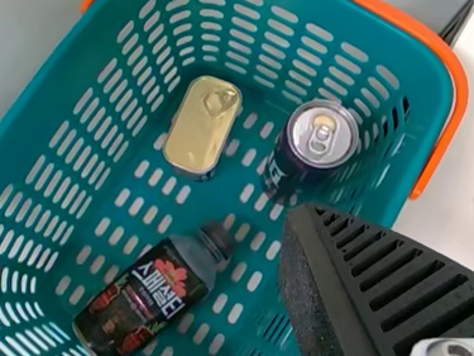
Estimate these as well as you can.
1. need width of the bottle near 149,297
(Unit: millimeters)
Probably around 61 mm.
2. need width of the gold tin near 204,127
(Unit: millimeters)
Probably around 56 mm.
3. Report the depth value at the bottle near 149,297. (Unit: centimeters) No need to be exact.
43 cm.
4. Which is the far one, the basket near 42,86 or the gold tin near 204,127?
The gold tin sits farther back.
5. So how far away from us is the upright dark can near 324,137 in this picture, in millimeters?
It's about 378 mm away.
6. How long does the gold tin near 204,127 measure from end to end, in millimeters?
Best guess, 104 mm.
